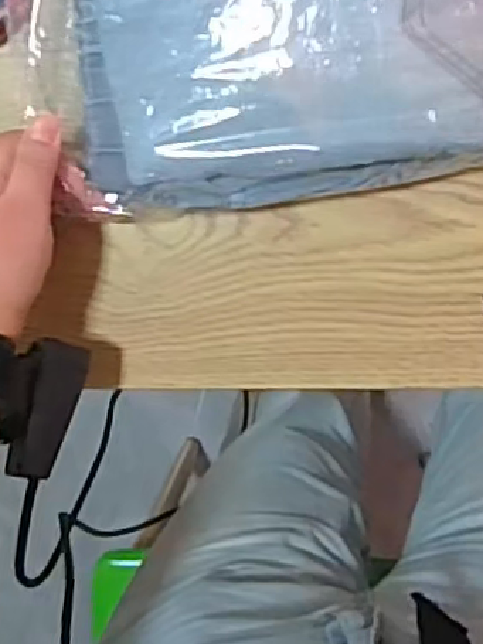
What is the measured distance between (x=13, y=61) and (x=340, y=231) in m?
0.200

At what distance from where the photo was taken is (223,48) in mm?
406

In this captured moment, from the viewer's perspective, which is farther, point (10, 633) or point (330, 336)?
point (10, 633)

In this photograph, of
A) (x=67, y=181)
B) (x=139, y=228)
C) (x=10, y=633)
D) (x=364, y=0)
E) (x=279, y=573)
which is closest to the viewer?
(x=364, y=0)

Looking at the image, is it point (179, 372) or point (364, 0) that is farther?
point (179, 372)

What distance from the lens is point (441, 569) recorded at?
0.551 metres

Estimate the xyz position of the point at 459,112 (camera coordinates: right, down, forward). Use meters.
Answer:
(0.108, -0.103, 0.406)

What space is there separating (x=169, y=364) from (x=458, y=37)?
0.241 meters

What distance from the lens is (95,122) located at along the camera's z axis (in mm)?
447

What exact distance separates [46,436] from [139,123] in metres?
0.164

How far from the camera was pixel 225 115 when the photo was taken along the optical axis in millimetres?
415

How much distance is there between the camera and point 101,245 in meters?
0.484

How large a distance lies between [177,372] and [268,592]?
0.482 feet

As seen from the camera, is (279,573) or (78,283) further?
(279,573)

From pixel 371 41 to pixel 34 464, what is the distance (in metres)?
0.266

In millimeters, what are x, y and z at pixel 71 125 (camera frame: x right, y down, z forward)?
(-92, -107, 459)

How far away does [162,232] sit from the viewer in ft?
1.574

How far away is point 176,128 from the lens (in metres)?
0.418

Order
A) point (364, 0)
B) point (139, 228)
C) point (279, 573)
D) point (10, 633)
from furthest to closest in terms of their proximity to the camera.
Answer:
point (10, 633), point (279, 573), point (139, 228), point (364, 0)

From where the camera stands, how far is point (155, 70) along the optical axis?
414 millimetres

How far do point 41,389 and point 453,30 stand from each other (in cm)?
27.1

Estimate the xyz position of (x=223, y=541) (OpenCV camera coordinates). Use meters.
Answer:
(-0.012, 0.149, 0.605)

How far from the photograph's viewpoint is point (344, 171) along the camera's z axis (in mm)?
425
